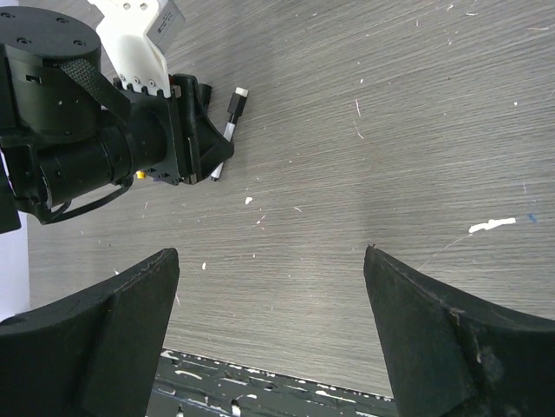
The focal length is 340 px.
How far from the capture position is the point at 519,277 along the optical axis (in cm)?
25.1

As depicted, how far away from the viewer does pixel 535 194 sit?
0.804 ft

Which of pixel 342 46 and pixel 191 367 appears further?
pixel 191 367

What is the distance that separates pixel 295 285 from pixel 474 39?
267 millimetres

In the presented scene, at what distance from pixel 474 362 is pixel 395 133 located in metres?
0.262

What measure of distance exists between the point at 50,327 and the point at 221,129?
14.36 inches

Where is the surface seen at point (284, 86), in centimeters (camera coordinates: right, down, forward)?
(1.2, -13.4, 36.1)

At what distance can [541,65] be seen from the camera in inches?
9.56

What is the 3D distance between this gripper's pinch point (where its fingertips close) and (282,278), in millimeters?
221

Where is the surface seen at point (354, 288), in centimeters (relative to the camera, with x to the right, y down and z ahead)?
(7.7, 7.2, 32.0)

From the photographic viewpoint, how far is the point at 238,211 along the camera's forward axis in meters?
0.397

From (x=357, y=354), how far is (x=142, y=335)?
26.0 centimetres

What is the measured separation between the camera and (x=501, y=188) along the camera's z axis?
0.256 m

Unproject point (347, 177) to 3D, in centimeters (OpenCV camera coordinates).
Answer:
(7.1, -3.3, 32.4)

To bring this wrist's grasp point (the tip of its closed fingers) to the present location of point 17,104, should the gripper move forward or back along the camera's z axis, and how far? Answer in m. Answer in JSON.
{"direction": "forward", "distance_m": 0.044}

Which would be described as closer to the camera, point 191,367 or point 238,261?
point 238,261

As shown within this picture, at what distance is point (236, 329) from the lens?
1.311 feet

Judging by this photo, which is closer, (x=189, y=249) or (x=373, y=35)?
(x=373, y=35)

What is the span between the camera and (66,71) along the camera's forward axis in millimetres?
188

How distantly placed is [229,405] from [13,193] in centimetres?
32.6

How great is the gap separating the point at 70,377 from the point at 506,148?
11.72 inches

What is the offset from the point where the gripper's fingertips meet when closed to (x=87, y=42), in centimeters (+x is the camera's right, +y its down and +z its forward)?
(-10.7, -11.8, 4.8)

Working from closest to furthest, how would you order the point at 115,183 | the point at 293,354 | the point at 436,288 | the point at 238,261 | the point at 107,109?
the point at 436,288 → the point at 107,109 → the point at 115,183 → the point at 293,354 → the point at 238,261

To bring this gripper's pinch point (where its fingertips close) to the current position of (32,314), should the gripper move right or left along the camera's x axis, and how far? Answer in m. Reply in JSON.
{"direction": "left", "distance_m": 0.054}

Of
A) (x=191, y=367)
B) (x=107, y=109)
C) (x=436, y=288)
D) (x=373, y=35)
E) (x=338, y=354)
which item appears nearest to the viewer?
(x=436, y=288)

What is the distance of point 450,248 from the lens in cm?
27.6

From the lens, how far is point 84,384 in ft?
0.253
